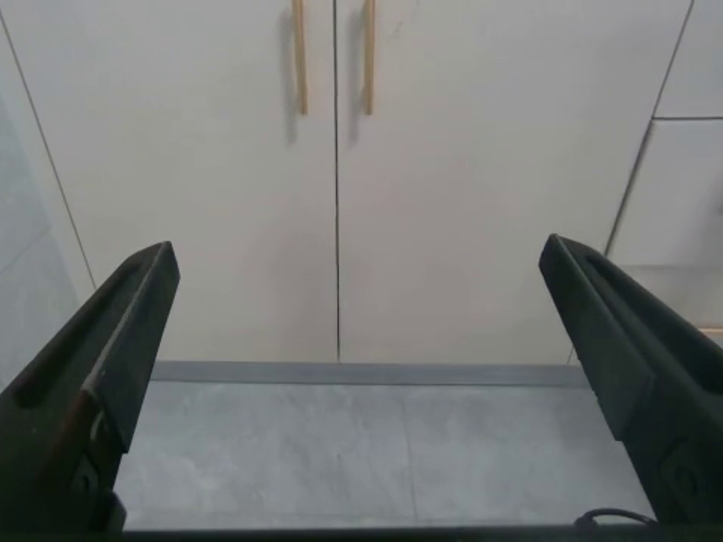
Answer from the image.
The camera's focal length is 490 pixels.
depth of the grey tiled floor at (342,452) ... 899 millimetres
distance between the surface at (149,41) and the grey tiled floor at (342,452) ... 728 millimetres
the surface at (149,41) camera distance ... 577 millimetres
depth separation the surface at (47,313) to the surface at (518,417) ... 251 millimetres
range to the surface at (164,158) ... 663 millimetres
nearer item, the surface at (390,217) vs the surface at (362,450) ... The surface at (390,217)
